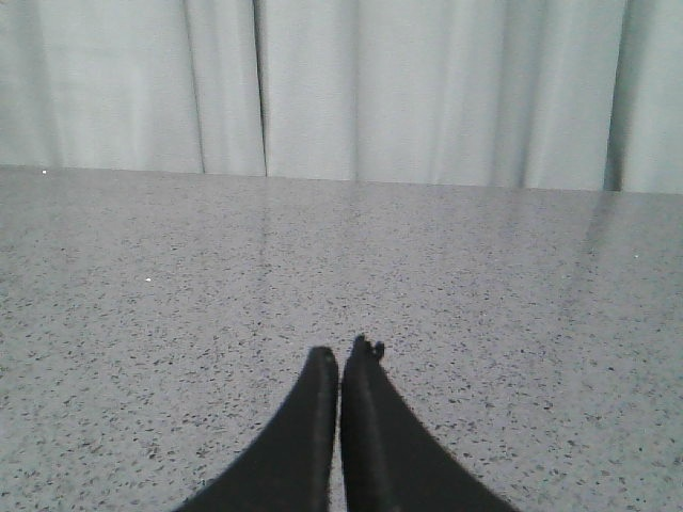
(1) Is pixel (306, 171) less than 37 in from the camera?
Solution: Yes.
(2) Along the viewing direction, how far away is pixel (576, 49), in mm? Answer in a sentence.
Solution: The z-distance from the camera to pixel (576, 49) is 556 mm.
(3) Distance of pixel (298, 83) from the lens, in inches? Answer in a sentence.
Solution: Pixel (298, 83) appears at a camera distance of 22.4 in.
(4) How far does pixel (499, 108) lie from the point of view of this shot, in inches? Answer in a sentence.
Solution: The depth of pixel (499, 108) is 23.3 in.
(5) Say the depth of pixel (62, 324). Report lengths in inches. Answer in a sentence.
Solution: Measured from the camera, pixel (62, 324) is 12.1 in away.
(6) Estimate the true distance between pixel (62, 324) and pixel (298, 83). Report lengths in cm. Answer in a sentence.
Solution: The distance separating pixel (62, 324) and pixel (298, 83) is roughly 35.7 cm.
